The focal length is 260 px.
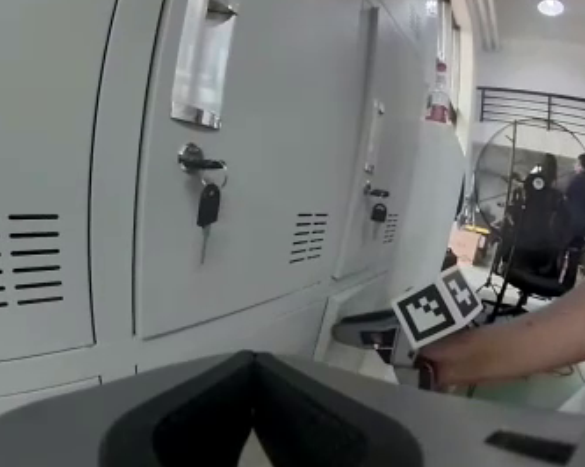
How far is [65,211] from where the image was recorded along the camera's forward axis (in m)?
0.124

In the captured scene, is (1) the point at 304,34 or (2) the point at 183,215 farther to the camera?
(1) the point at 304,34

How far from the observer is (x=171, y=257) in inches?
7.44

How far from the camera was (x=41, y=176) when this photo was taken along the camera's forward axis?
108 millimetres

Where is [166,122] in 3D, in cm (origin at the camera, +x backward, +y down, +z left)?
(-15.7, -7.6, 8.3)

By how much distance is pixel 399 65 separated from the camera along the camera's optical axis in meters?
0.424

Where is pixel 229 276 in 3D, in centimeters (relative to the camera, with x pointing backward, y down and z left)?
(-24.2, 4.1, 5.9)

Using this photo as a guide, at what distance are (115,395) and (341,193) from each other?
344mm

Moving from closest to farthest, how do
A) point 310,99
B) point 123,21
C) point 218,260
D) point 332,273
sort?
point 123,21 → point 218,260 → point 310,99 → point 332,273

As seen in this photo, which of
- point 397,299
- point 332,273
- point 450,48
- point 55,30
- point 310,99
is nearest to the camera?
point 55,30

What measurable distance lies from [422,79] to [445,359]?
574 millimetres

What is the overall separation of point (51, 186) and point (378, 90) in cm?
41.8

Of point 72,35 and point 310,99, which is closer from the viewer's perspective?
point 72,35

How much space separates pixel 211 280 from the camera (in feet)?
0.742

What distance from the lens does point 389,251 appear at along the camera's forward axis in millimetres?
595

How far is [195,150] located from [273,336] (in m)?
0.250

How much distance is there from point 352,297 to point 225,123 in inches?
15.14

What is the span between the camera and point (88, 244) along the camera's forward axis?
0.140m

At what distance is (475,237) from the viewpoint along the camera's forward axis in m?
3.272

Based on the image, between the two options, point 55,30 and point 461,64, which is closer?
point 55,30

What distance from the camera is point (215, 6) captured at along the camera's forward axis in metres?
0.155

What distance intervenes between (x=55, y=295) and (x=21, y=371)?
0.067 meters

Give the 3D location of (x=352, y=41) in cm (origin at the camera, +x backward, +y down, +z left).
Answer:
(-30.1, -24.8, -8.5)
